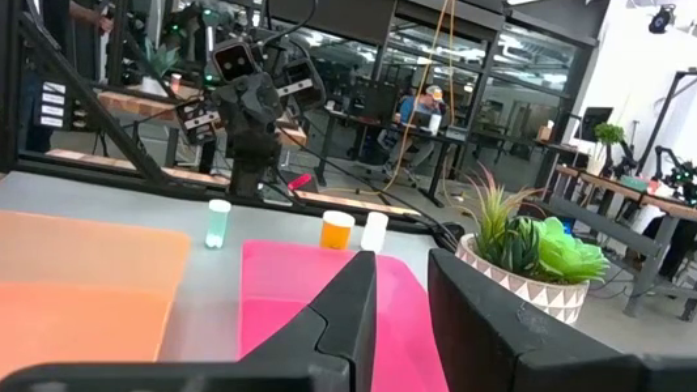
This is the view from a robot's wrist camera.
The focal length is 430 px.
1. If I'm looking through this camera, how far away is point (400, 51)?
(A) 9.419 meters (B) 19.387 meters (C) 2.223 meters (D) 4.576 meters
D
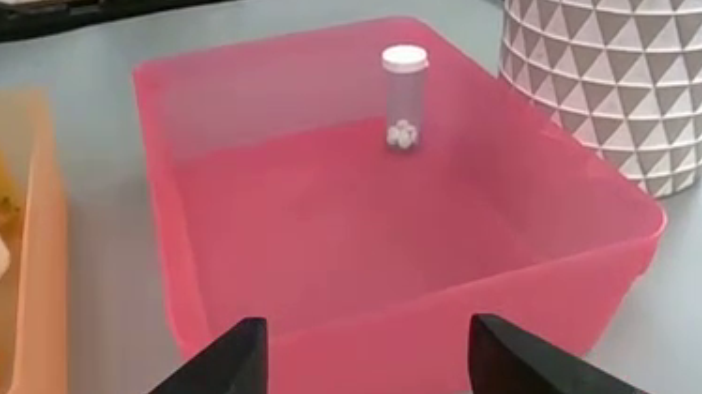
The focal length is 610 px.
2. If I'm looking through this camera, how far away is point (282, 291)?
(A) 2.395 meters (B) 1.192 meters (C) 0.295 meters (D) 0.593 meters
C
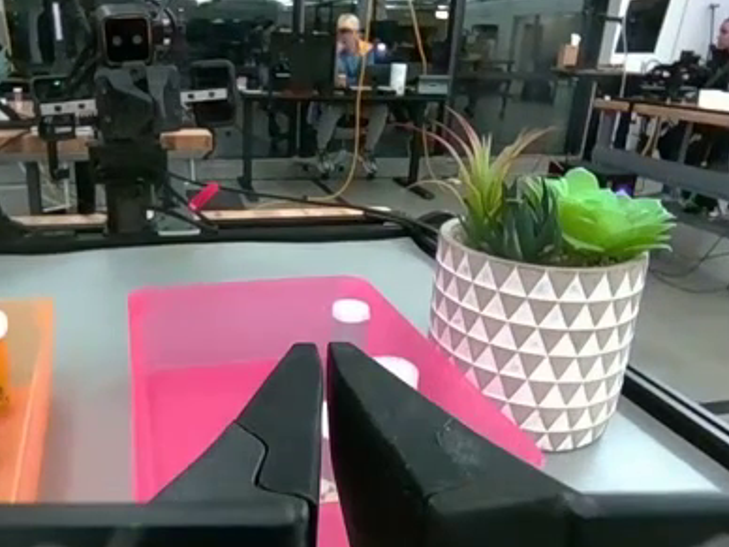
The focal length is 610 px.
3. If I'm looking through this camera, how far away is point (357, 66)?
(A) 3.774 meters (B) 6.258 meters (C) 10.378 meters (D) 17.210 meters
A
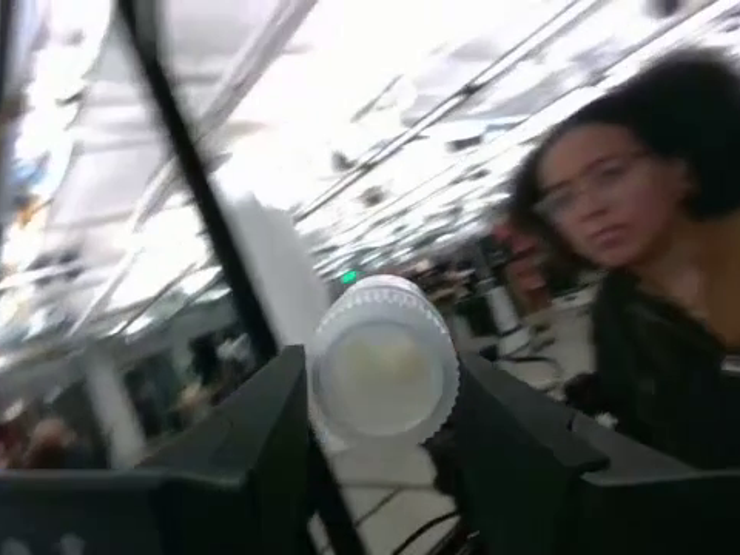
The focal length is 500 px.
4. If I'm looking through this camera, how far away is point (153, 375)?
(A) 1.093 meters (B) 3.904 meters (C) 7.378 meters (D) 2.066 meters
B
